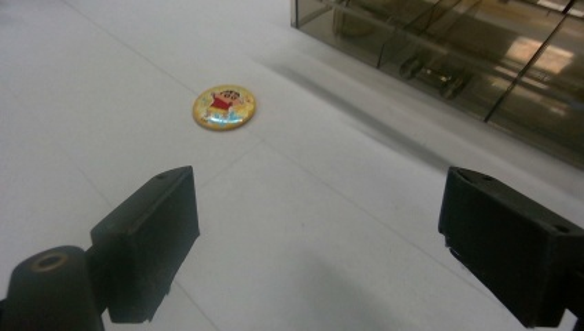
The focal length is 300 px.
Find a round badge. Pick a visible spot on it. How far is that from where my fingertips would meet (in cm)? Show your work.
Where the fingertips would meet: at (315, 182), depth: about 11.2 cm
Round badge: at (223, 106), depth: about 20.7 cm
Ahead = object depth - fingertip depth = 20.7 - 11.2 = 9.5 cm
Right of the fingertips: about -5.6 cm
Down from the fingertips: about -4.7 cm
Total distance = sqrt(ahead^2 + right^2 + down^2) = sqrt(9.5^2 + (-5.6)^2 + (-4.7)^2) = 12.0 cm
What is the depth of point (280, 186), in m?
0.176
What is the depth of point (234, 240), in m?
0.155
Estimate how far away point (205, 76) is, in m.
0.238
